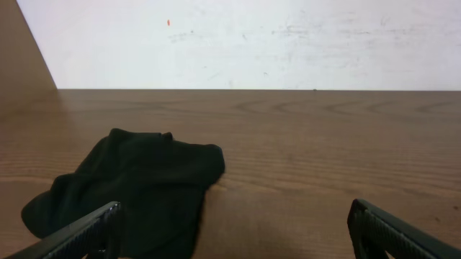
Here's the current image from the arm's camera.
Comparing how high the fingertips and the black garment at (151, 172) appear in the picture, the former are lower.
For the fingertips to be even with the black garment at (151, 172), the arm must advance 0.15 metres.
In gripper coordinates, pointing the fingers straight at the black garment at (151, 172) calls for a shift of 0.09 metres left and 0.09 metres down.
